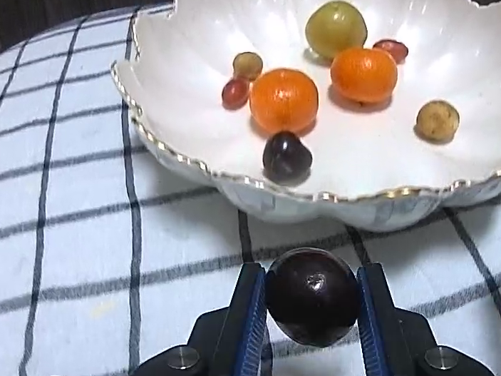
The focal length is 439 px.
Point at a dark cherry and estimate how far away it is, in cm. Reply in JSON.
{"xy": [311, 296], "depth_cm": 10.8}
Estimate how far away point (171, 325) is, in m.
0.194
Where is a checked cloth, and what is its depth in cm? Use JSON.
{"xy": [30, 249], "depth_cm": 21.5}
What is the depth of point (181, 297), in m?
0.206
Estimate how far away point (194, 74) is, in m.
0.308
